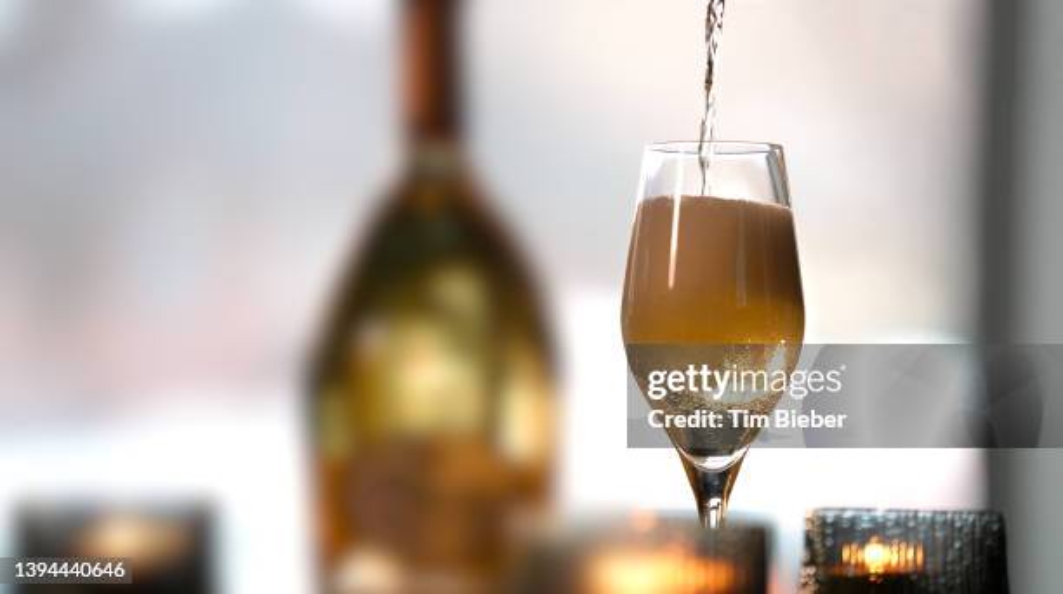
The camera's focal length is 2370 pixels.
camera proximity point 938,259 vs the glass stem at 713,488:
glass stem at 713,488
distance from the glass stem at 713,488 to the champagne flute at 713,299 (mm):
75
est. distance point 938,259 to point 264,191 (mm):
295
more remote of point 336,181 and the champagne flute at 713,299:
point 336,181
depth to point 0,89 (mm):
1034
point 336,181–point 0,89 distance (mm):
152
measured depth of point 264,191 (mm):
1028
